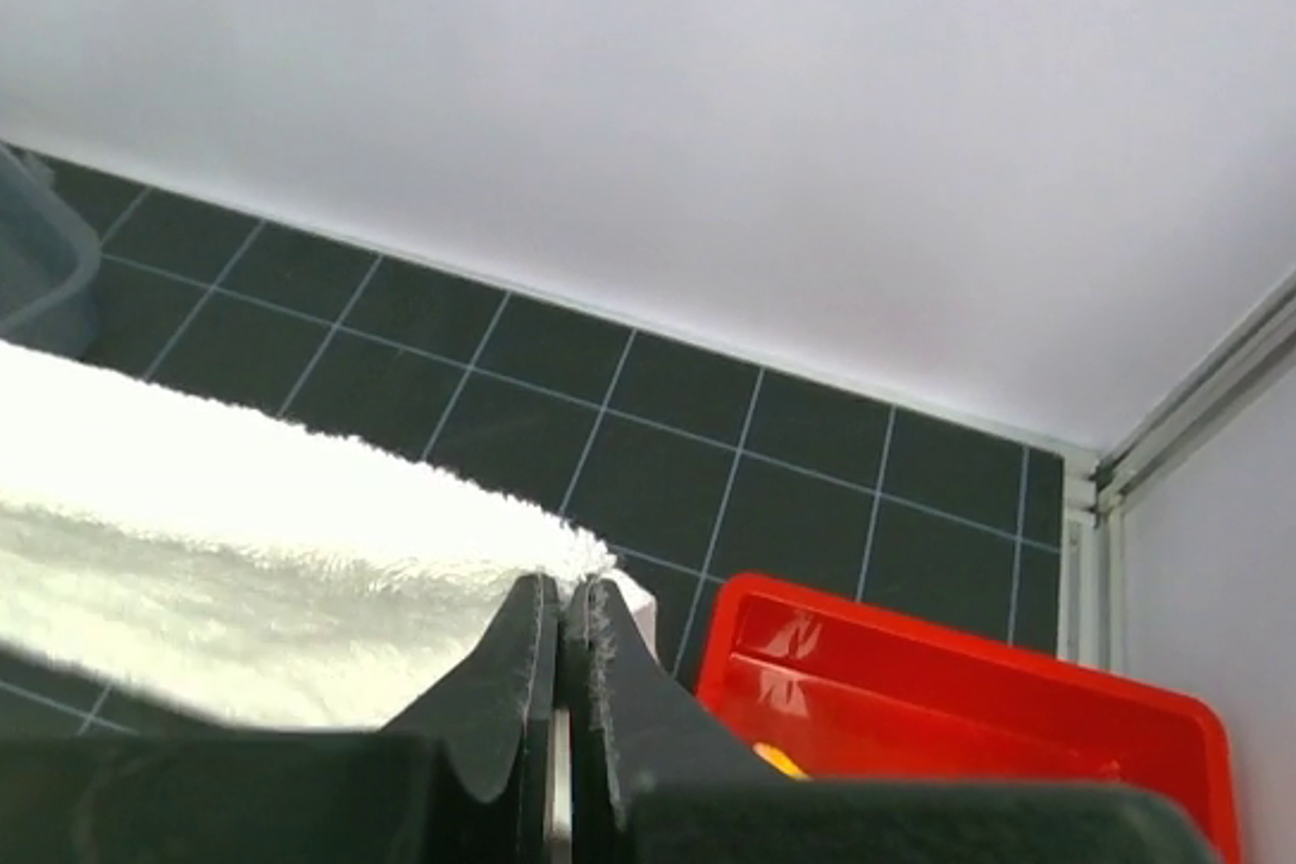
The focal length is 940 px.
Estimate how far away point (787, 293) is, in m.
0.69
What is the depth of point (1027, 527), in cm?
67.5
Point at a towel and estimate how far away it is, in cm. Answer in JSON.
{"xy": [248, 570], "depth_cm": 18.1}
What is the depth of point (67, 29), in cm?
68.6
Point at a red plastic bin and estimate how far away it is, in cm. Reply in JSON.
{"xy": [861, 691], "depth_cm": 58.4}
